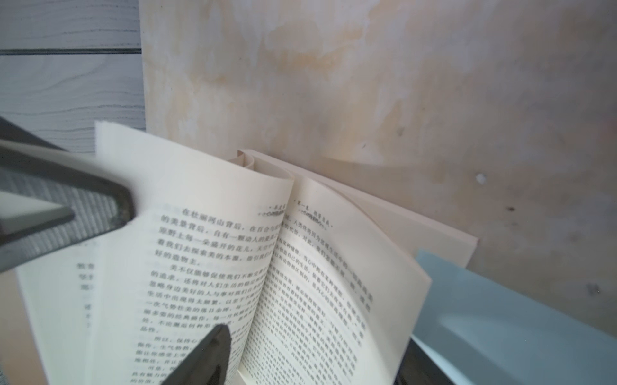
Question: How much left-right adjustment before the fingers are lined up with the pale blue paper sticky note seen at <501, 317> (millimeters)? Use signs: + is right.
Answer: +71

